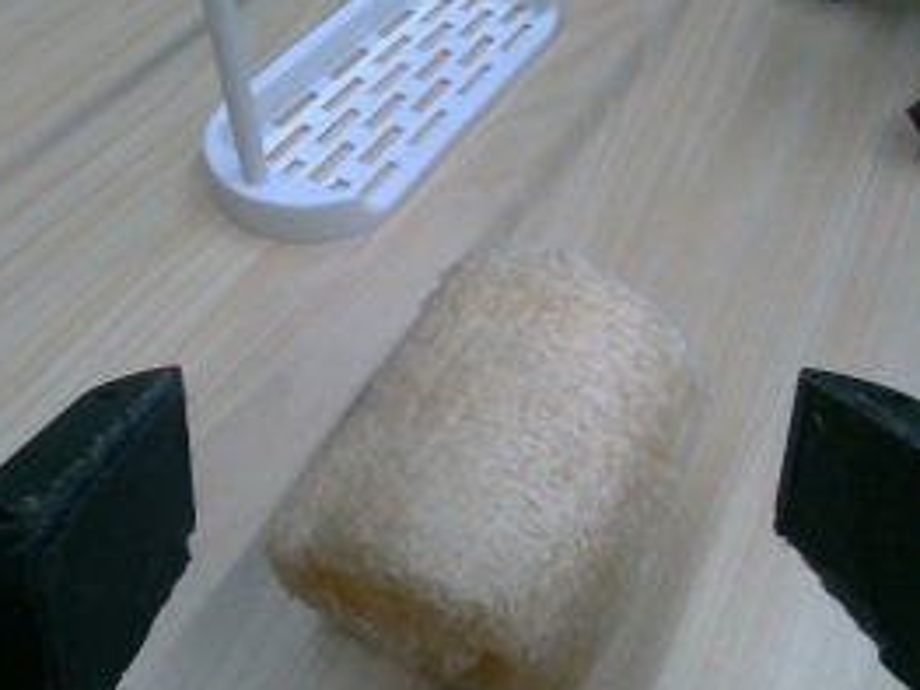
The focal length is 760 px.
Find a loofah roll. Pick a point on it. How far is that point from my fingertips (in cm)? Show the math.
Where the fingertips would meet: pixel (484, 411), depth ≈ 11.4 cm
Loofah roll: pixel (487, 474), depth ≈ 12.4 cm
Forward = object depth - fingertip depth = 12.4 - 11.4 = 1.0 cm
Right of the fingertips ≈ 0.1 cm
Down from the fingertips ≈ 1.1 cm
Total distance = sqrt(forward^2 + right^2 + down^2) = sqrt(1.0^2 + 0.1^2 + 1.1^2) = 1.5 cm
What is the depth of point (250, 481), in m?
0.188
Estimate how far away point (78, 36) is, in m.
0.297
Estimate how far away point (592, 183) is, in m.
0.250
